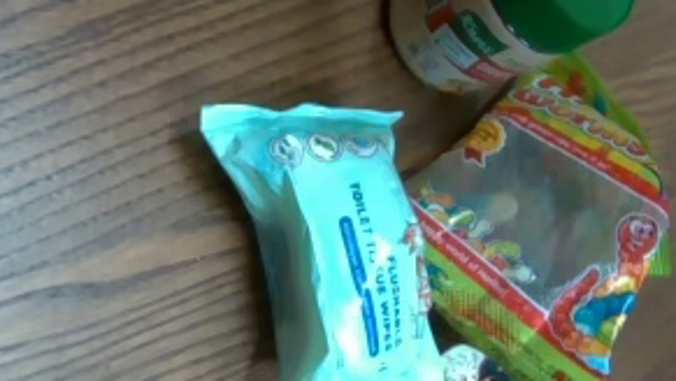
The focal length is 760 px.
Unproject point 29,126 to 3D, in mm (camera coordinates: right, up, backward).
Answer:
(-105, 22, -252)

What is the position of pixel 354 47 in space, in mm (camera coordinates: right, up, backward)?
(6, 62, -345)

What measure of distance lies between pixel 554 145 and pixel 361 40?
97 millimetres

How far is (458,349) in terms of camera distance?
0.310 m

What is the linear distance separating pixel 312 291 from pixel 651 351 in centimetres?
26.1

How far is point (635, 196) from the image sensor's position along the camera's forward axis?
327 mm

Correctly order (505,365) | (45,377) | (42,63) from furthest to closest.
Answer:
(505,365), (42,63), (45,377)

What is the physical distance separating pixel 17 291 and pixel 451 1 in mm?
206

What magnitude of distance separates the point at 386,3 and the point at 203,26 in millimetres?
99

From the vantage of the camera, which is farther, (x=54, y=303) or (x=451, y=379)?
(x=451, y=379)

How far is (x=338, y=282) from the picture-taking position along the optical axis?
257mm

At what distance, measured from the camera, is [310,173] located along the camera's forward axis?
0.870ft

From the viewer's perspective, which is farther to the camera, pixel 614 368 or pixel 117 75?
pixel 614 368

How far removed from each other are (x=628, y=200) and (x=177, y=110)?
7.44 inches

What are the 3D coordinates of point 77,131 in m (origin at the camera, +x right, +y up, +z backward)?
(-0.091, 0.021, -0.262)

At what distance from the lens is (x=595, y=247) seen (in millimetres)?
315

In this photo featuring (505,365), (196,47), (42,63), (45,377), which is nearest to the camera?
(45,377)

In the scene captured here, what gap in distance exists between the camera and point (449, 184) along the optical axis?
0.323 meters

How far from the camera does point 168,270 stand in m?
0.271

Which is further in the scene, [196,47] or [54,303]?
[196,47]

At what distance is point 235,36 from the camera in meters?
0.309

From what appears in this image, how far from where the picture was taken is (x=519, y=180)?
332 millimetres

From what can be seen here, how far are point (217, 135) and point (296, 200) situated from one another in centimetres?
3.8
